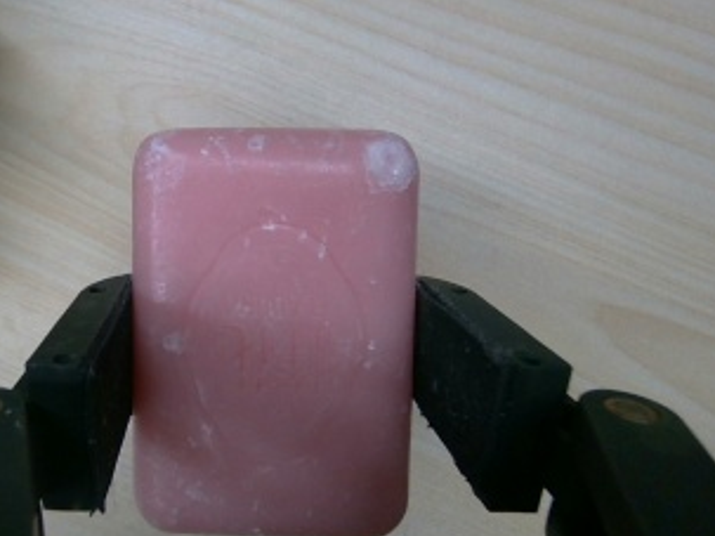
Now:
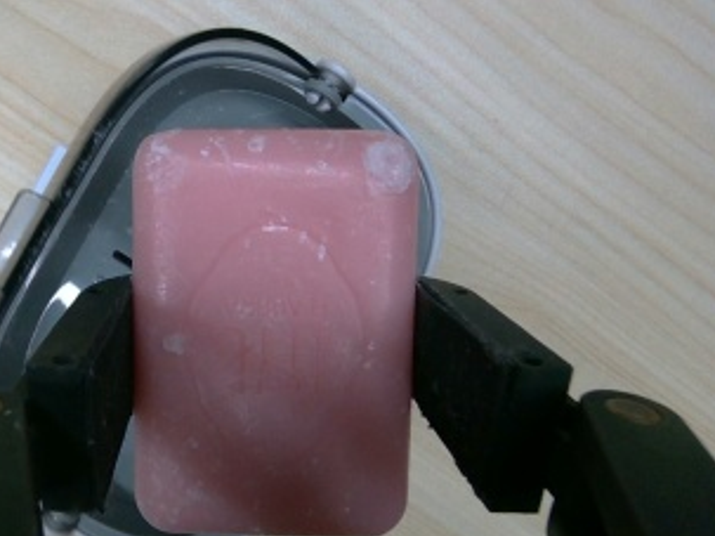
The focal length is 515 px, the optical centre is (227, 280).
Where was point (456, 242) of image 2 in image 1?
[112, 45]
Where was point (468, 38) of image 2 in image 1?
out of view
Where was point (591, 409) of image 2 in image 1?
on the gripper
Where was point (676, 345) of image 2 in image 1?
[366, 94]
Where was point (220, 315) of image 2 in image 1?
moved
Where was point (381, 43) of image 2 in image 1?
out of view
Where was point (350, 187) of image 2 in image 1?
moved
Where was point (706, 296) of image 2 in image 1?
[381, 37]
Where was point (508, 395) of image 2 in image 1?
on the gripper
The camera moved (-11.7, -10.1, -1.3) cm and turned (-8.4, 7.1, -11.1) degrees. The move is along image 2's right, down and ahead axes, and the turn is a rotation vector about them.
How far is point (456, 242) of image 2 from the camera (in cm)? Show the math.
In image 1: (112, 45)
Lens distortion: small
Corrected for the turn = (112, 45) rotated by (8.4, -7.1, 11.1) degrees = (92, -90)
Disparity in x = 92 − 456 = -364 px
Pixels from centre = 92 − 227 = -135 px
Depth = (focal length × move right − pixels from centre × move ahead) / disparity = (515 × (-11.7) − (-135) × (-1.3)) / (-364) = (-6025.5 − 175.5) / (-364) = -6201 / (-364) = 17.0 cm
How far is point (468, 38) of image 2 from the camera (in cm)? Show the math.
In image 1: out of view, so can't triangulate
Depth by eye ≈ 16.0 cm
